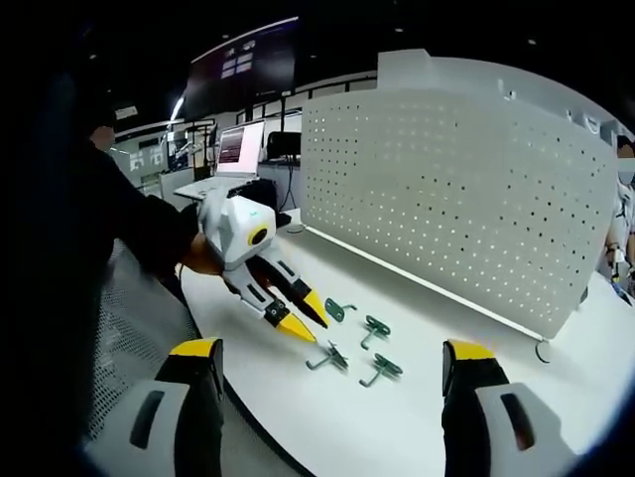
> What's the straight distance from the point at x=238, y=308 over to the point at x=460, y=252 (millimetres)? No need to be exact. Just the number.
389
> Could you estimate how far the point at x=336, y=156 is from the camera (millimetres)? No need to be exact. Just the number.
451
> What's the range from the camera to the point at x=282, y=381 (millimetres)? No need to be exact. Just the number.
206
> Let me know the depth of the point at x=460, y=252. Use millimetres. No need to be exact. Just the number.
314
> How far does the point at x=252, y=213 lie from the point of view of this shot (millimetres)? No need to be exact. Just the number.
200
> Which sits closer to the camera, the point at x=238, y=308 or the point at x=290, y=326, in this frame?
point at x=290, y=326
